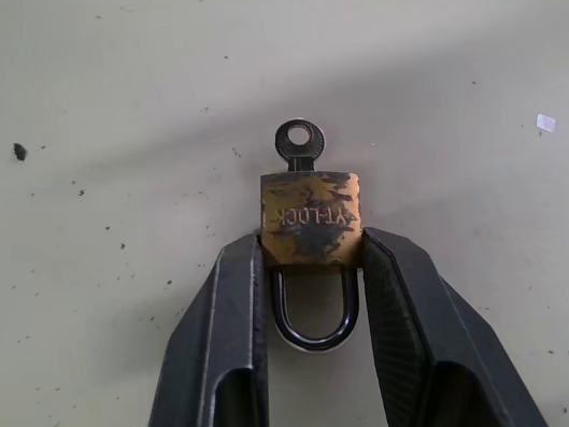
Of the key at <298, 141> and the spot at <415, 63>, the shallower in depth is the key at <298, 141>.
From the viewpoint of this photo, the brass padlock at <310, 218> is 94 millimeters away.
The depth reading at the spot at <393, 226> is 112 millimeters.
